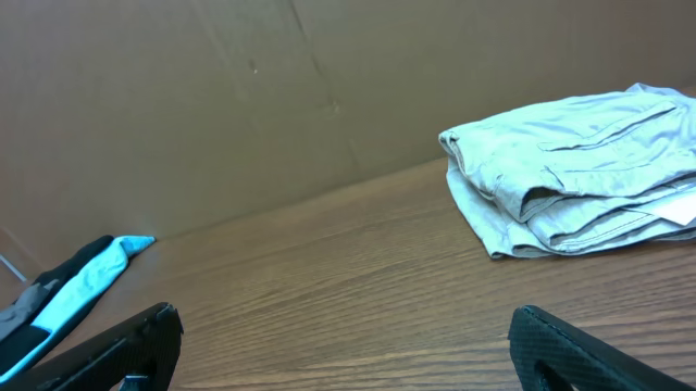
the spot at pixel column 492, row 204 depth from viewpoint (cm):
41
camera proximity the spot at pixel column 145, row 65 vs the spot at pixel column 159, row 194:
spot at pixel column 145, row 65
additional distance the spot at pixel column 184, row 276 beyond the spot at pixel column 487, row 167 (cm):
18
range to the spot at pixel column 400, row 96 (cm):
59
